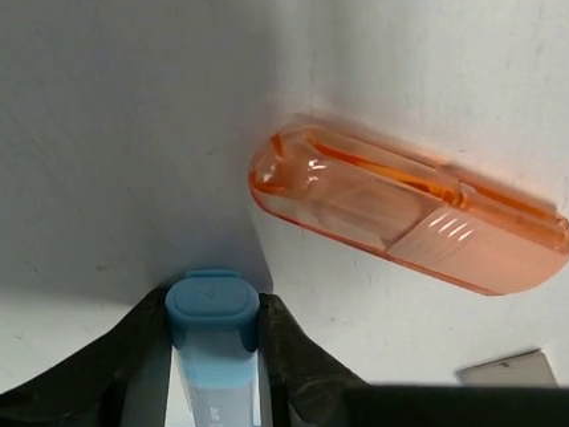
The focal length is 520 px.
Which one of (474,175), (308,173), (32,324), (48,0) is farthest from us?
(32,324)

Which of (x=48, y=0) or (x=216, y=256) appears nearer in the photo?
(x=48, y=0)

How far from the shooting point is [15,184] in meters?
0.104

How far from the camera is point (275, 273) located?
0.141 meters

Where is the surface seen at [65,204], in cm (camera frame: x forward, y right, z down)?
(11.0, -4.8, -0.2)

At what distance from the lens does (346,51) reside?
0.304 ft

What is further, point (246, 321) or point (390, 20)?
point (246, 321)

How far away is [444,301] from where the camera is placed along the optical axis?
0.165 metres

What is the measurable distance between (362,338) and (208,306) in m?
0.070

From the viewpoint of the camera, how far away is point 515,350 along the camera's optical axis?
20.1cm

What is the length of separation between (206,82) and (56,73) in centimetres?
2.6

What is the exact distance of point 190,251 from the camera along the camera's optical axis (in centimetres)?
12.8

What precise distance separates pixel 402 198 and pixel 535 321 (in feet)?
0.346

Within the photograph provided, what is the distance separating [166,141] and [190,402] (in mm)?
99

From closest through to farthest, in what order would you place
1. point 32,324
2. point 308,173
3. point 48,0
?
point 48,0 < point 308,173 < point 32,324

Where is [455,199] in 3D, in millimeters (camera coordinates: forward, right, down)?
(113, 35, -3)

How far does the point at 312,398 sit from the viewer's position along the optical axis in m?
0.074

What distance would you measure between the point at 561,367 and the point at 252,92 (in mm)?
194

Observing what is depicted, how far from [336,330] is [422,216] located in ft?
0.230

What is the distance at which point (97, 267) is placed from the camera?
128 mm

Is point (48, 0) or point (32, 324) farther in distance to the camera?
point (32, 324)

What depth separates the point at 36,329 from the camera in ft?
0.482

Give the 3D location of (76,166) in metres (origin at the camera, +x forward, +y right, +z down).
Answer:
(0.102, -0.042, -0.010)
